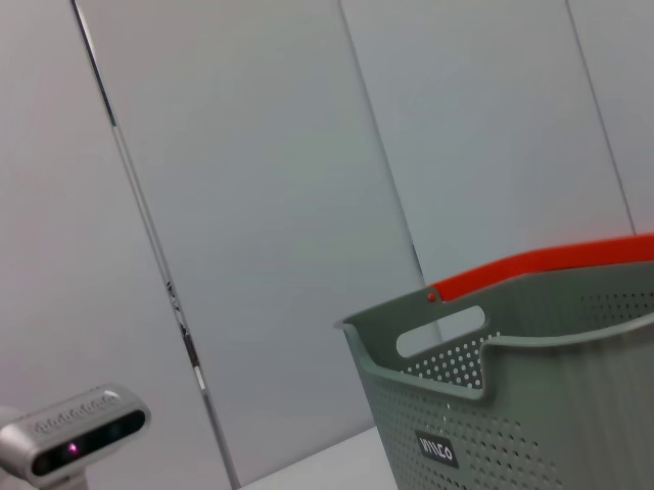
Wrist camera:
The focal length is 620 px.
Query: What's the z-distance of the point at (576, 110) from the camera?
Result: 612 mm or so.
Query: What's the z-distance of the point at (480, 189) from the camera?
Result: 777 mm or so.
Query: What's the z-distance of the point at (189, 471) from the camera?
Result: 848 mm or so.
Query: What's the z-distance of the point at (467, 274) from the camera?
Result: 686 mm or so.
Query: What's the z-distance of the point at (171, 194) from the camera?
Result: 863 mm or so.
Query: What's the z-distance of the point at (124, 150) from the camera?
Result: 850 mm or so.
